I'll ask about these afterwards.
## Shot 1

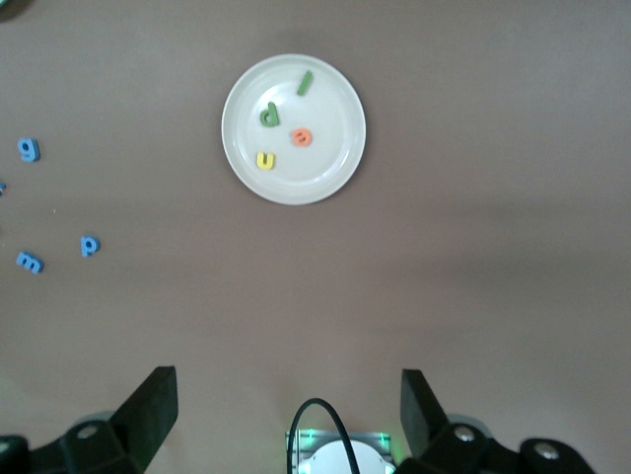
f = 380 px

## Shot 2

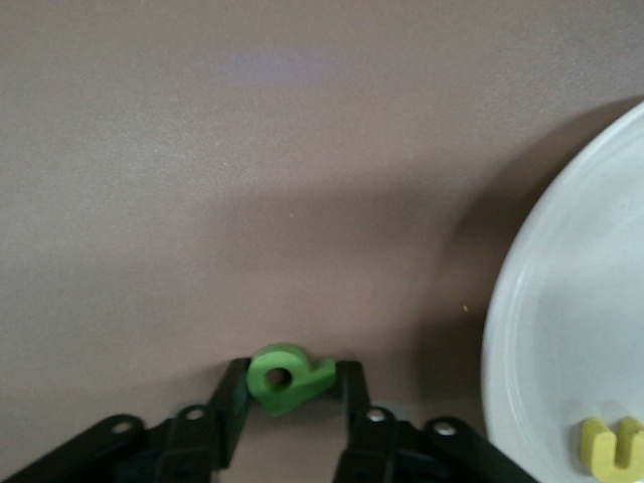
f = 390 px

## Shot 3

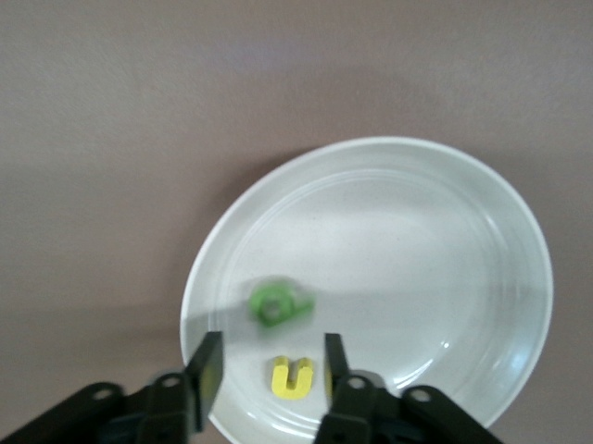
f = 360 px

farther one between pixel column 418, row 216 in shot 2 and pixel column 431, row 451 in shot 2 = pixel column 418, row 216 in shot 2
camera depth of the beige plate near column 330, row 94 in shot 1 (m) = 0.523
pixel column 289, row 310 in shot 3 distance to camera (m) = 0.202
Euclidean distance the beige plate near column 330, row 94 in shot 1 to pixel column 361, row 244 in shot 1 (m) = 0.224
